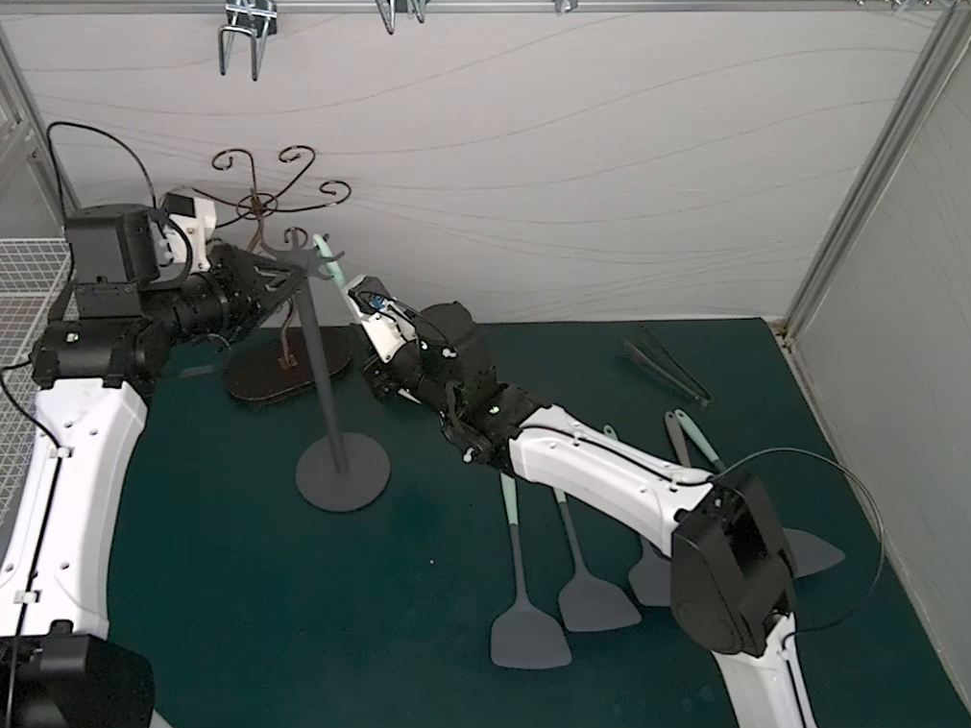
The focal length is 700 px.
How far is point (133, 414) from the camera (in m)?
0.520
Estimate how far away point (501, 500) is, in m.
1.017
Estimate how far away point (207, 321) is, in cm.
63.6
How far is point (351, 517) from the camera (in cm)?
99.1
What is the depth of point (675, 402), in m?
1.158
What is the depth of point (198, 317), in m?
0.625
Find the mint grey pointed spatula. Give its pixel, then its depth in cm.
(683, 420), 111.2 cm
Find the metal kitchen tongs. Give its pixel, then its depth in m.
(704, 396), 1.143 m
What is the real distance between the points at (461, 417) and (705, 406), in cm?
61.0
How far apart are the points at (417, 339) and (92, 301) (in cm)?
28.2
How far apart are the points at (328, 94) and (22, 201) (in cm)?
45.5
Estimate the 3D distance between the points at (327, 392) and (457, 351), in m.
0.287
